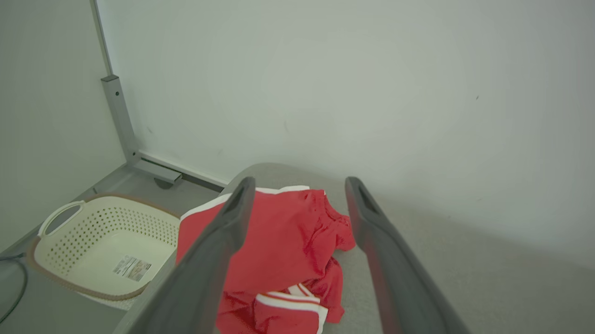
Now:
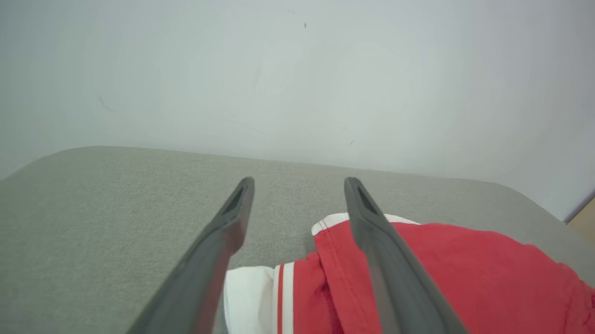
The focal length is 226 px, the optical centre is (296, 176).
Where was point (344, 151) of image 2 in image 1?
[474, 206]
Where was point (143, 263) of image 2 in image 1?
[355, 292]
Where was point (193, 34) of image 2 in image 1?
[377, 88]
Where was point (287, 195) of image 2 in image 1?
[439, 257]
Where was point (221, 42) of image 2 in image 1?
[399, 98]
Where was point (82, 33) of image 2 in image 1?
[291, 75]
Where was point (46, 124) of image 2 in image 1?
[241, 131]
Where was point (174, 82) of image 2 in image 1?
[346, 122]
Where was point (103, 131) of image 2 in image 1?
[278, 144]
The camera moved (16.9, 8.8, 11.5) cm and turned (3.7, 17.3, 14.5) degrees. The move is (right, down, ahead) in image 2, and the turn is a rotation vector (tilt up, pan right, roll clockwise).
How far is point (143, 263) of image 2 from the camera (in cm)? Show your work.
Match in image 1: (355, 292)
Lens distortion: small
Corrected for the turn = (355, 292) rotated by (-3.7, -17.3, -14.5) degrees = (315, 295)
Parallax in x = 315 - 143 = 172 px
Pixels from centre = 315 - 296 = 19 px
Depth = (focal length * move right - pixels from centre * move ahead) / parallax = (226 * 16.9 - 19 * 11.5) / 172 = (3819.4 - 218.5) / 172 = 3600.9 / 172 = 20.9 cm
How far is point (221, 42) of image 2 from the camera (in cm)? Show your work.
Match in image 1: (399, 98)
Lens distortion: small
Corrected for the turn = (399, 98) rotated by (-3.7, -17.3, -14.5) degrees = (306, 106)
Parallax in x = 306 - 221 = 85 px
Pixels from centre = 306 - 296 = 10 px
Depth = (focal length * move right - pixels from centre * move ahead) / parallax = (226 * 16.9 - 10 * 11.5) / 85 = (3819.4 - 115) / 85 = 3704.4 / 85 = 43.6 cm
